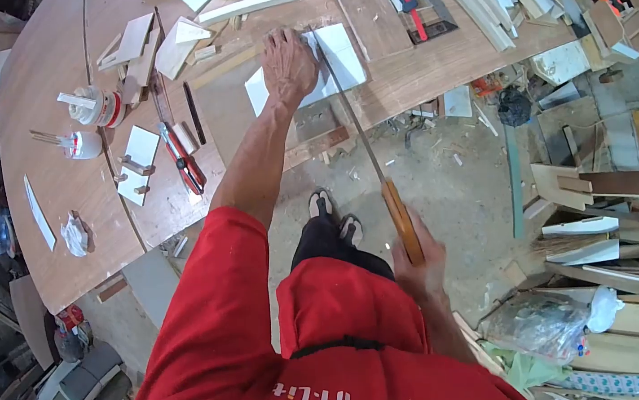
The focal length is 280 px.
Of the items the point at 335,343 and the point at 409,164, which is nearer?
the point at 335,343

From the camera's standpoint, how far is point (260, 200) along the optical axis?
30.2 cm

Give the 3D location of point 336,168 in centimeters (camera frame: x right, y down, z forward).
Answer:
(7.7, -14.3, 126.6)

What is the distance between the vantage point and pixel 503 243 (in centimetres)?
128.2

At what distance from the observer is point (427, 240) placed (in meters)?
0.355

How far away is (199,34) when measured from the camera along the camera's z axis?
17.28 inches

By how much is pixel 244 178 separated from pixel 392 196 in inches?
7.88

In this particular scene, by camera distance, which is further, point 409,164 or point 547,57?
point 409,164

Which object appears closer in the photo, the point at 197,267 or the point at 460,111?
the point at 197,267

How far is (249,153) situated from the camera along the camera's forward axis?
31.1 centimetres

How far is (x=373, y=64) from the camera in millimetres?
456

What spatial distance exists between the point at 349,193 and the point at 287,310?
82.7cm

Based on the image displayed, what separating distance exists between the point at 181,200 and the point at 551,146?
6.175 ft

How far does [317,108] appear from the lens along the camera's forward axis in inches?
18.11

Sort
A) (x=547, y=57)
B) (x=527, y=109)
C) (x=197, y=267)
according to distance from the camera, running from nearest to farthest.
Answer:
(x=197, y=267), (x=547, y=57), (x=527, y=109)

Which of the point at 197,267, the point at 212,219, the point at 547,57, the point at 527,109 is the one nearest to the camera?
the point at 197,267

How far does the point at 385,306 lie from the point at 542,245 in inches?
56.18

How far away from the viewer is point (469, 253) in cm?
129.6

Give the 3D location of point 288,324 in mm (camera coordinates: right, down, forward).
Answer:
(-59, 226, 466)

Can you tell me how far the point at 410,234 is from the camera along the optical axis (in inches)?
14.22

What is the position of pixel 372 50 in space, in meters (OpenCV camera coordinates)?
(0.090, -0.269, 0.438)

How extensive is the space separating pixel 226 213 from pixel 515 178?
148.1 centimetres

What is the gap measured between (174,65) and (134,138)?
180mm
